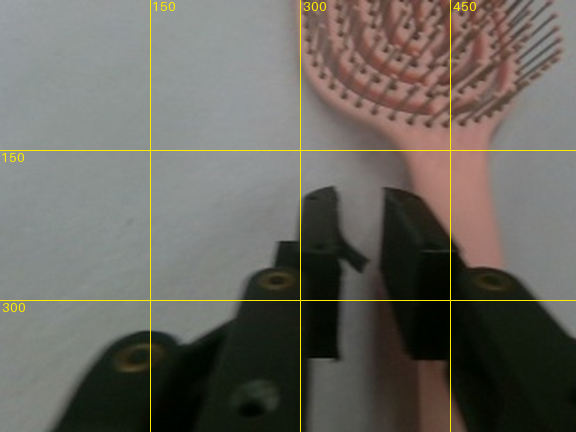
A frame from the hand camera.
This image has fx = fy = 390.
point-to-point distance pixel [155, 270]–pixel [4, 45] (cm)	8.3
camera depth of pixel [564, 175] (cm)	12.6
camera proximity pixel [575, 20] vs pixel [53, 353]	pixel [53, 353]
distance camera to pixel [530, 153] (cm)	12.7
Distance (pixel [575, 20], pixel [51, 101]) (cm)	18.1
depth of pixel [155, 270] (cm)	11.5
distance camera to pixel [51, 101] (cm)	12.3
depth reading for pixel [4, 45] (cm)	12.5
